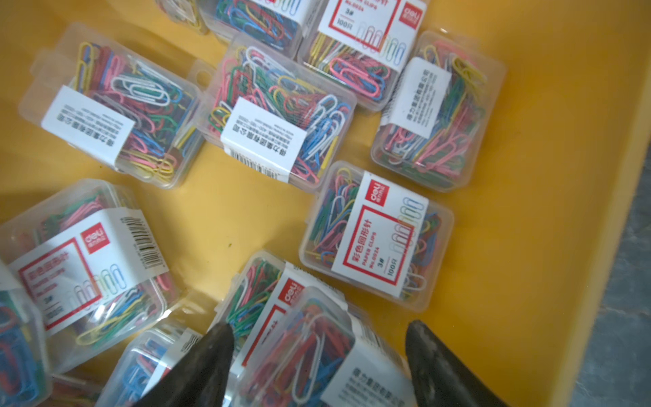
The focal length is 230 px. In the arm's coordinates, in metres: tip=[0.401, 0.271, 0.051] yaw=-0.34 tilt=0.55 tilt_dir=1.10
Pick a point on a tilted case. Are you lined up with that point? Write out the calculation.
Tilted case: pixel (317, 356)
Spot straight below the gripper: (320, 333)
Error right in the picture: about -0.002 m
Error up in the picture: about -0.002 m
Picture right, in the arm's axes = (cos(yaw), sin(yaw)) = (cos(-0.34), sin(-0.34)) = (0.943, -0.333)
Picture up, in the arm's axes = (-sin(yaw), cos(yaw)) = (0.333, 0.943)
Move = error right * picture right + error up * picture up = -0.002 * (0.943, -0.333) + (-0.002) * (0.333, 0.943) = (-0.003, -0.001) m
Target = tip + move = (0.401, 0.271) + (-0.003, -0.001) = (0.398, 0.270) m
Length of the move = sqrt((-0.003)^2 + (-0.001)^2) = 0.003 m
Lined up (within 0.02 m)? 0.003 < 0.02, so yes
